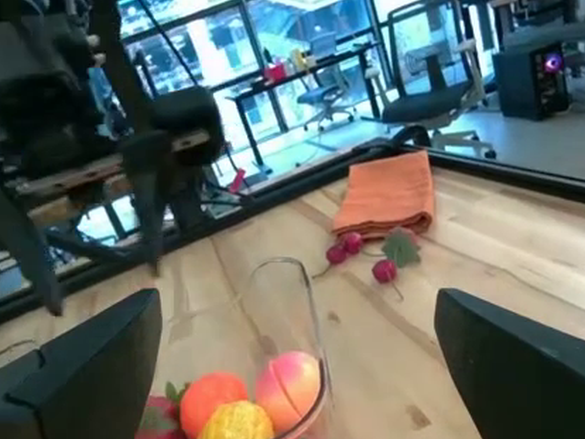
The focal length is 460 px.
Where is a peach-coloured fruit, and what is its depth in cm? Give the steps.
Pixel: (290, 377)
Edge pixels: (261, 406), (318, 369)
Size in pixels = sqrt((318 - 261)^2 + (406 - 369)^2) = 68 px
Physical size ≈ 4.4 cm
Distance = focal length * physical size / size in pixels = 460 * 4.4 / 68 = 29.8 cm
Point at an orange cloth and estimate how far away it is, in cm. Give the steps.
Pixel: (387, 202)
Edge pixels: (344, 201), (432, 190)
Size in pixels = sqrt((432 - 344)^2 + (201 - 190)^2) = 89 px
Physical size ≈ 11.9 cm
Distance = focal length * physical size / size in pixels = 460 * 11.9 / 89 = 61.5 cm
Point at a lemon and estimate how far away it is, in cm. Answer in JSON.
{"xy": [236, 431], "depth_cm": 27.1}
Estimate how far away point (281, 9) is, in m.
3.877
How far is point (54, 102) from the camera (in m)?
0.250
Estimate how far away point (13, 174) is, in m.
0.257
